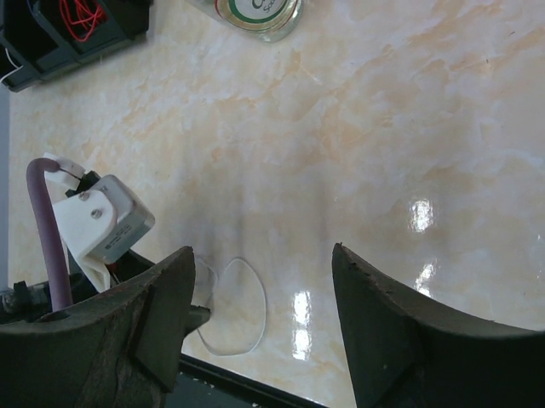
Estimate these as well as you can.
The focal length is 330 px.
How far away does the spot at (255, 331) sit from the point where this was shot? 298 millimeters
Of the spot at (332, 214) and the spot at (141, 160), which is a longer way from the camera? the spot at (141, 160)
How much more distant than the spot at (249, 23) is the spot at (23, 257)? 372 millimeters
